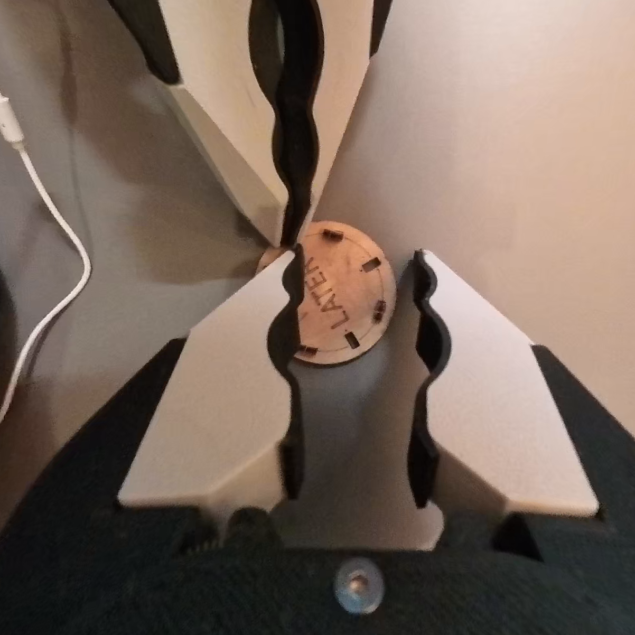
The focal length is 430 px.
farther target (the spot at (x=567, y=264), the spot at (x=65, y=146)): The spot at (x=65, y=146).
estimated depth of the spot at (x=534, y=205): 0.14 metres.
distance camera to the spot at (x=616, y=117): 0.13 metres.
